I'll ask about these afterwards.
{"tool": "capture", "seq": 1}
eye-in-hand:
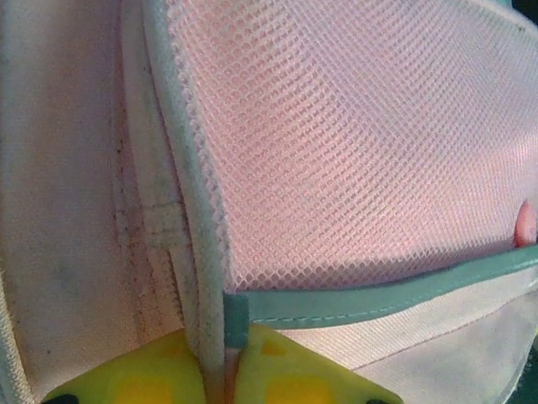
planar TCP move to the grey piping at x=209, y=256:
Left by 0.2 centimeters, up by 2.6 centimeters
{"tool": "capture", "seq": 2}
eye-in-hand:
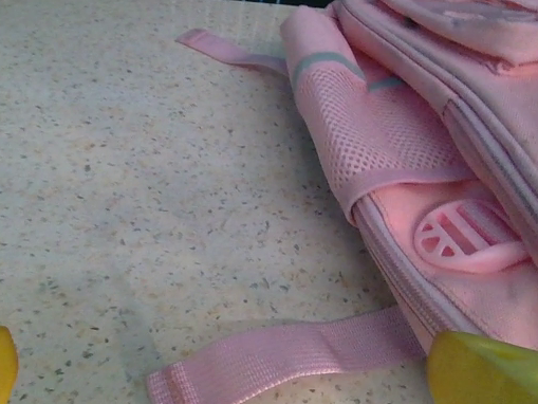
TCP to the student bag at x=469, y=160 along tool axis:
9.9 centimeters
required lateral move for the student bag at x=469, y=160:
Right
